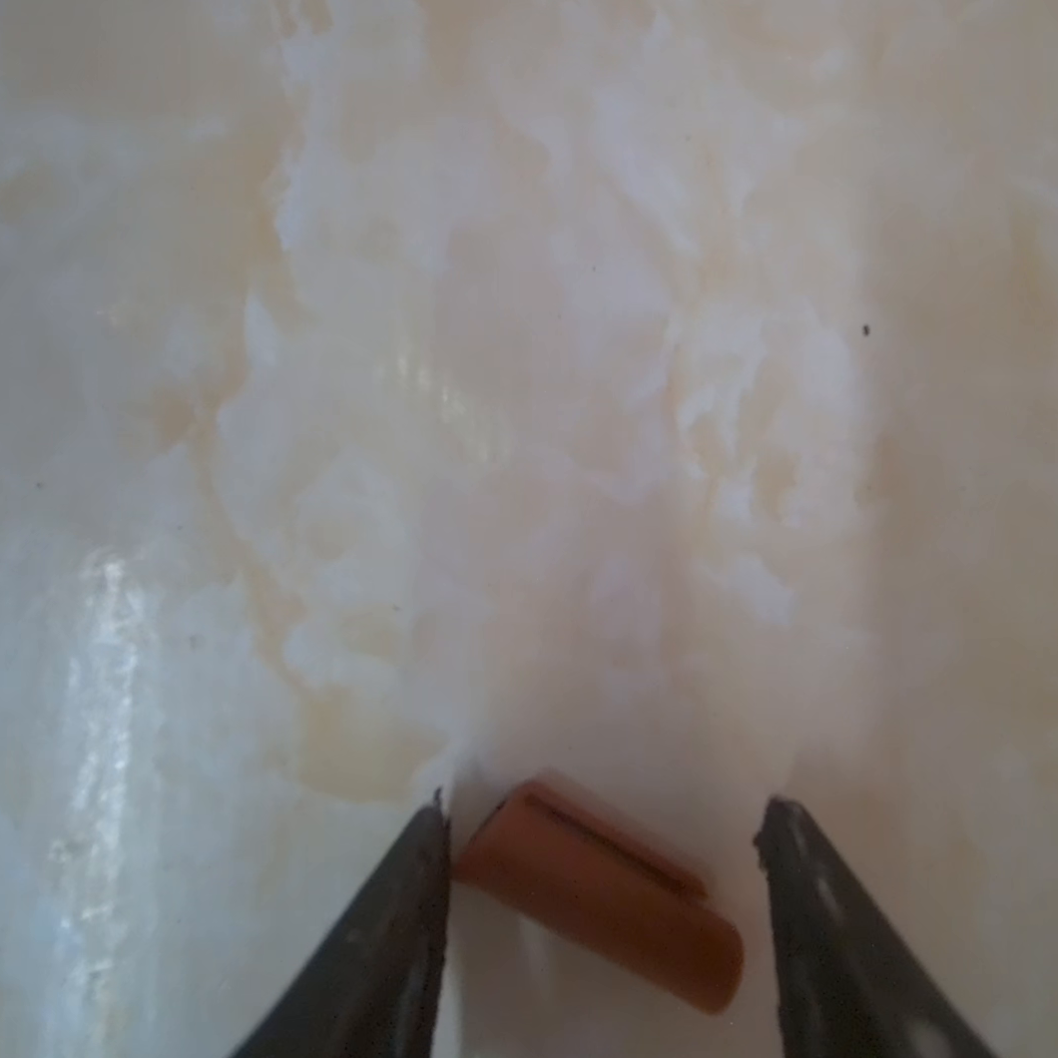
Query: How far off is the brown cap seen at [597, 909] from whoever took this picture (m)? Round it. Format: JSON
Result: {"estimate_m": 0.09}
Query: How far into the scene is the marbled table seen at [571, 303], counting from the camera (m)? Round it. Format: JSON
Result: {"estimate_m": 0.11}
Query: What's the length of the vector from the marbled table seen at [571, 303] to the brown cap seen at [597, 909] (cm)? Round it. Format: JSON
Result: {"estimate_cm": 8}
